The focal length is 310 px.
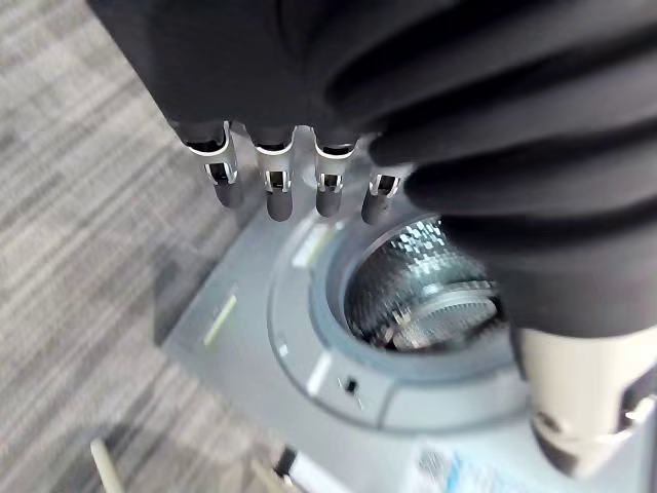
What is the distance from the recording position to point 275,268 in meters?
0.542

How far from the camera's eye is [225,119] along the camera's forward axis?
0.292ft

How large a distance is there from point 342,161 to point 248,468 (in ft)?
3.006

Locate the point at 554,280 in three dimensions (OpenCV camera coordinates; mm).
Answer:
(45, 5, 64)

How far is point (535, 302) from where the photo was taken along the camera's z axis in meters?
0.071

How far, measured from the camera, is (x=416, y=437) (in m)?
0.323

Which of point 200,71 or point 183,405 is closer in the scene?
point 200,71

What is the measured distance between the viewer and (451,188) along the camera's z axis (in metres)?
0.065

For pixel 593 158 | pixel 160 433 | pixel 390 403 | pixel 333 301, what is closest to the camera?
pixel 593 158

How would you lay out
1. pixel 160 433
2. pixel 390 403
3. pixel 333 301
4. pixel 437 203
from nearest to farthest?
pixel 437 203 → pixel 390 403 → pixel 333 301 → pixel 160 433

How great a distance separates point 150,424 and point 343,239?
0.547 m

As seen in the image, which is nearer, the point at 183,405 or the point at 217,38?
the point at 217,38

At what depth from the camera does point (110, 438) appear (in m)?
0.583

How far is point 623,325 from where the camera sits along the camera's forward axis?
90mm

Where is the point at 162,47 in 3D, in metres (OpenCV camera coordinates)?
(-0.037, -0.045, 0.066)

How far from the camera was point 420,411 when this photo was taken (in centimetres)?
33.6

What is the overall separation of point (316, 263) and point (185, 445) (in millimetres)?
533

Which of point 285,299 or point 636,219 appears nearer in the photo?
point 636,219

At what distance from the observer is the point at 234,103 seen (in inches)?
3.16

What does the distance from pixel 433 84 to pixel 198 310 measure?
601mm

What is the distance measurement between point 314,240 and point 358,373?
23.7cm

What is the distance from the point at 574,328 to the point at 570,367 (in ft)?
0.073

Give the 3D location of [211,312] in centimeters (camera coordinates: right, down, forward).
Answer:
(-22.2, 10.0, 55.5)
